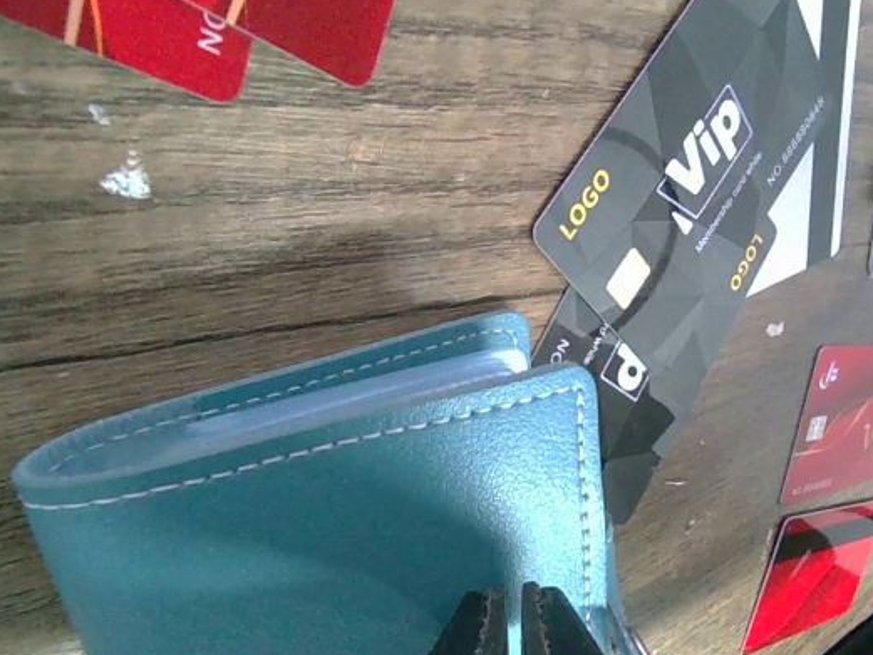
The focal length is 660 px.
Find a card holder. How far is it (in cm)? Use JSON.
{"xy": [260, 578], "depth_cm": 8.1}
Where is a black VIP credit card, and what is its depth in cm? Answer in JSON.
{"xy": [702, 196], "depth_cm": 14.7}
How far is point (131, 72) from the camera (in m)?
0.08
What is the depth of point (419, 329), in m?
0.11
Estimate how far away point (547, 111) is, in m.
0.12
